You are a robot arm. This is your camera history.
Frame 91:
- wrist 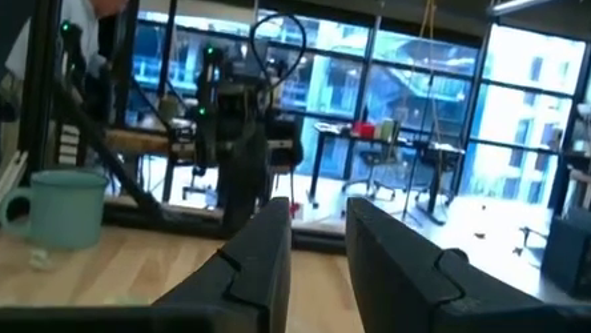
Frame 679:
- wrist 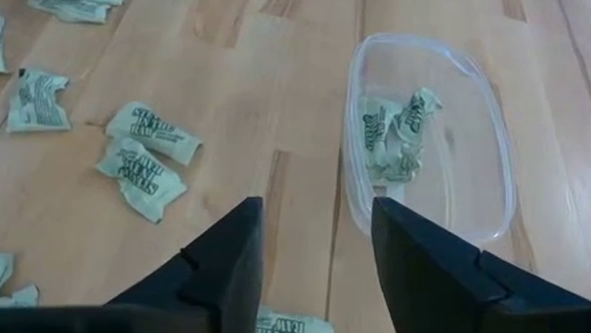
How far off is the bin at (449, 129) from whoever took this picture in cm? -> 32
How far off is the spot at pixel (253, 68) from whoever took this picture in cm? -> 31
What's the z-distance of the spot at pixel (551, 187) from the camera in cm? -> 31
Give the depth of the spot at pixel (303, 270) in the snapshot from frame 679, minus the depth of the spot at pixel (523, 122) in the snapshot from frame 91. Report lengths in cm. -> -435
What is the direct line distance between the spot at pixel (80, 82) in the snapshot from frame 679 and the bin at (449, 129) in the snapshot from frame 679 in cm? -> 26
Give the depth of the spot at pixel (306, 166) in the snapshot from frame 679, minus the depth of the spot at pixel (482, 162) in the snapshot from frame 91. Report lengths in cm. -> -432
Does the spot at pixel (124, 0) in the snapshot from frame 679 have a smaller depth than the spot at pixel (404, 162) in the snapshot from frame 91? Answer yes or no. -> Yes
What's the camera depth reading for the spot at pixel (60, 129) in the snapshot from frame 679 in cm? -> 26
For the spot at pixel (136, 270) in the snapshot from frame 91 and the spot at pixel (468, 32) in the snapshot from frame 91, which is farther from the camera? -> spot at pixel (468, 32) in the snapshot from frame 91
